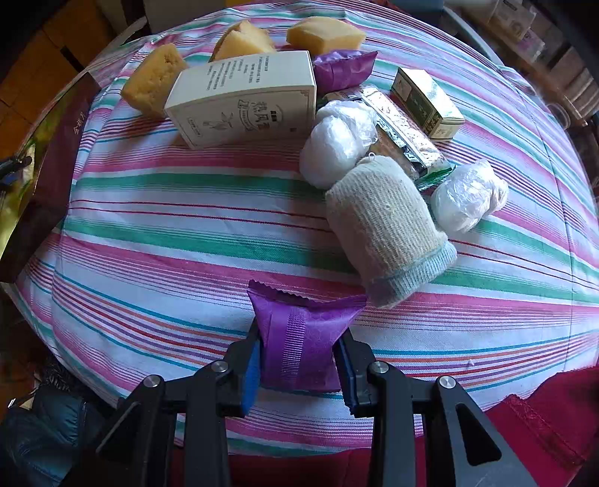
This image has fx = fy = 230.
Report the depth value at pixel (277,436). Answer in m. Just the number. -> 0.118
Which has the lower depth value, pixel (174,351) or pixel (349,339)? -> pixel (349,339)
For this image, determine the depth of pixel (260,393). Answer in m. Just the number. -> 0.123
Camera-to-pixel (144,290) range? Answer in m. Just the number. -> 0.135
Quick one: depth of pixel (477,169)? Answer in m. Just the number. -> 0.106
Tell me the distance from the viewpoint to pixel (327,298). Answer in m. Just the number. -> 0.130
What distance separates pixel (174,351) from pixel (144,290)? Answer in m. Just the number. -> 0.047
